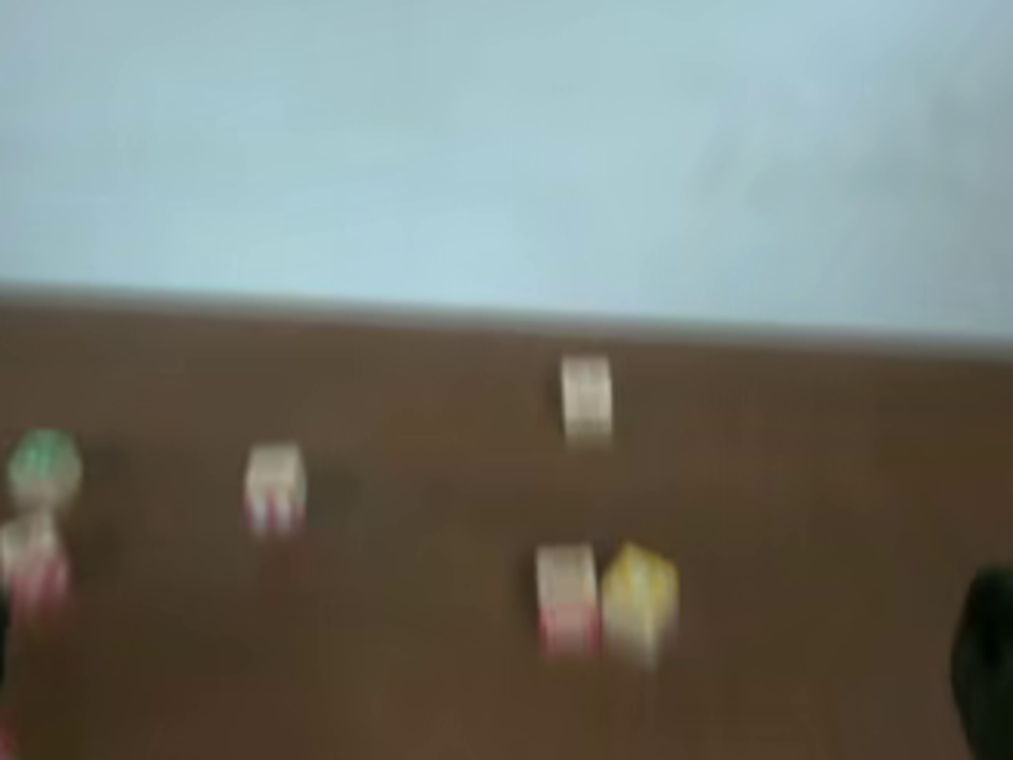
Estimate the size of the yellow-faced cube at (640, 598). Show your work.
Real span ~ 5.4 cm
Endpoints: (622, 654), (654, 557)
Span in pixels = sqrt((654 - 622)**2 + (654 - 557)**2) = 102 px
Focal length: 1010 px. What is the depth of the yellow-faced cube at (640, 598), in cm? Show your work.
Distance from the camera = focal length * real span / span in pixels = 1010 * 5.4 / 102 = 53.5 cm
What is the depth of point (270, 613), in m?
0.552
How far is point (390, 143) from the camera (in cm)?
68.3
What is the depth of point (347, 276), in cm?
75.6
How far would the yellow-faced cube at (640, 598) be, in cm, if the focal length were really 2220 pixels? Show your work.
Distance from the camera = focal length * real span / span in pixels = 2220 * 5.4 / 102 = 117.5 cm
